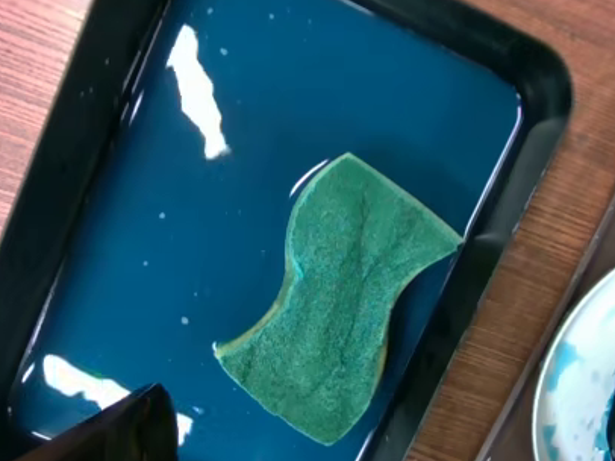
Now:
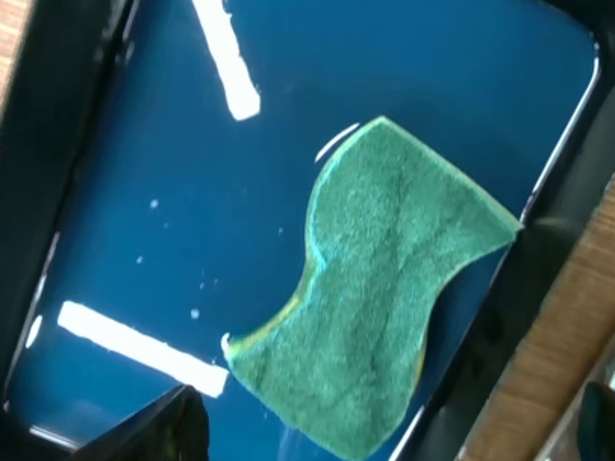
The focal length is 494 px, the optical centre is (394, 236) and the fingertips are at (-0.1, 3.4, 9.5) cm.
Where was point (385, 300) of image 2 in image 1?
[352, 303]
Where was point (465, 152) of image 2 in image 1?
[416, 181]
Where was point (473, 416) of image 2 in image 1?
[426, 400]
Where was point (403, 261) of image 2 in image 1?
[367, 270]
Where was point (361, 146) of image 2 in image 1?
[331, 175]
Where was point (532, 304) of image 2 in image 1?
[472, 303]
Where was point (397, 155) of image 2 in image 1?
[360, 183]
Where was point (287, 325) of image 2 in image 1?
[269, 326]
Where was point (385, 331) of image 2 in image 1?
[352, 329]
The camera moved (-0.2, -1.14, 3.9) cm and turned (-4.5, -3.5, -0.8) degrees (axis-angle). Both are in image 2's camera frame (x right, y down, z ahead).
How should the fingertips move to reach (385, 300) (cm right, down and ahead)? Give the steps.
Same point in image 1: (352, 303)
Lens distortion: small
With the camera's turn undone = (352, 303) rotated by (4.5, 3.5, 0.8) degrees = (382, 263)
Shift in y = 263 - 300 = -37 px
Pixels from centre = 263 - 236 = 27 px
Depth = (focal length · move down - pixels from centre · move ahead) / shift = (494 · (-1.14) - 27 · 3.9) / (-37) = (-563.16 - 105.3) / (-37) = -668.46 / (-37) = 18.1 cm
Right of the camera = (x - centre x) · depth / focal length = (385 - 394) · 18.1 / 494 = -0.3 cm
Down from the camera = (y - centre y) · depth / focal length = (300 - 236) · 18.1 / 494 = 2.3 cm
From the fingertips = (right, down, depth) - fingertips = (-0.3, 2.3, 18.1) - (-0.1, 3.4, 9.5) = (-0.2, -1.1, 8.6) cm
Between the fingers? no
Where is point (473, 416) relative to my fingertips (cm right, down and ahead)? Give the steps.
Same point in image 1: (426, 400)
Lens distortion: small
With the camera's turn undone = (426, 400) rotated by (4.5, 3.5, 0.8) degrees = (453, 359)
Shift in y = 359 - 416 = -57 px
Pixels from centre = 359 - 236 = 123 px
Depth = (focal length · move down - pixels from centre · move ahead) / shift = (494 · (-1.14) - 123 · 3.9) / (-57) = (-563.16 - 479.7) / (-57) = -1042.86 / (-57) = 18.3 cm
Right of the camera = (x - centre x) · depth / focal length = (473 - 394) · 18.3 / 494 = 2.9 cm
Down from the camera = (y - centre y) · depth / focal length = (416 - 236) · 18.3 / 494 = 6.7 cm
From the fingertips = (right, down, depth) - fingertips = (2.9, 6.7, 18.3) - (-0.1, 3.4, 9.5) = (3.0, 3.3, 8.8) cm
Between the fingers? no
